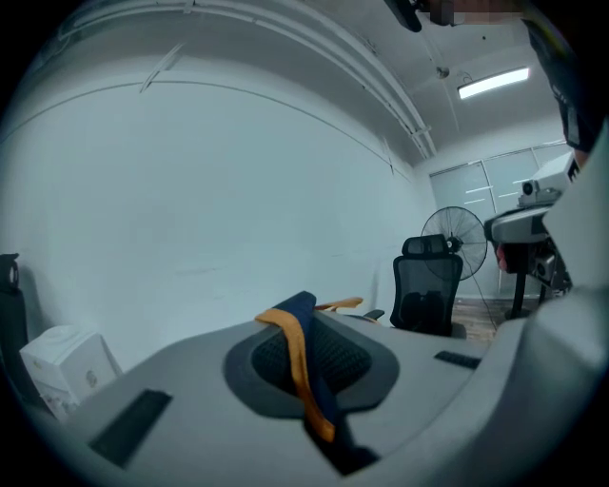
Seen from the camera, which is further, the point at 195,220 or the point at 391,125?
the point at 391,125

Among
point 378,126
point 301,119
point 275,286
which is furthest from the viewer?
point 378,126

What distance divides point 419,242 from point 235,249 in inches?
48.24

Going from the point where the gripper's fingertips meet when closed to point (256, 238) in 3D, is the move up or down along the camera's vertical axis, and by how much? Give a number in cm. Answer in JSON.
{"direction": "up", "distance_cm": 7.9}

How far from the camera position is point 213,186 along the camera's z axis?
524 mm

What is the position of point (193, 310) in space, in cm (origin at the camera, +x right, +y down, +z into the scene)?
(-44.0, 26.3, 45.1)

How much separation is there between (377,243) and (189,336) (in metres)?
1.37

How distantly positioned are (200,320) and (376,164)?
186.9cm

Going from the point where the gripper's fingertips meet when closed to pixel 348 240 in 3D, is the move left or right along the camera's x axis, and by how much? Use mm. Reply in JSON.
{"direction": "right", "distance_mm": 288}

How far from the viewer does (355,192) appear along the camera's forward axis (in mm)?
1048

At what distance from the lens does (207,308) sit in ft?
1.58

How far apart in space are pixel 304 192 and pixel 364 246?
619 mm

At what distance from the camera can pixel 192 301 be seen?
45.3 cm

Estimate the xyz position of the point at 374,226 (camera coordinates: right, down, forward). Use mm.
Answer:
(593, -148, 1159)

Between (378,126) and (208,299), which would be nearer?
(208,299)

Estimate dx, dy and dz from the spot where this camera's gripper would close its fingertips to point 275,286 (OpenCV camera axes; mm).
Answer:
(-149, 149, 543)

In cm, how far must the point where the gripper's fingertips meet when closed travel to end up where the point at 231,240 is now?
55.5

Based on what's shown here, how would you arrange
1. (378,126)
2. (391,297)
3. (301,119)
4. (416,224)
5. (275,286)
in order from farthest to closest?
(416,224)
(378,126)
(391,297)
(301,119)
(275,286)

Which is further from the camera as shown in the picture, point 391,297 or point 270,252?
point 391,297

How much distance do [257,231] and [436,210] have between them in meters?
2.98

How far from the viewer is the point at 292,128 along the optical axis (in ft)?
2.52

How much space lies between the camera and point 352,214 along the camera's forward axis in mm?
1002

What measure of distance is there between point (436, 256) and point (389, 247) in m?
0.50

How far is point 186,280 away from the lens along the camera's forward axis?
1.478ft

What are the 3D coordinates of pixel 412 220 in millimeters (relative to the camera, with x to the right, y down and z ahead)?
(1572, -351, 1807)

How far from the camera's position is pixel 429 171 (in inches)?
79.68

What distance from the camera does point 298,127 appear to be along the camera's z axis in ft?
2.61
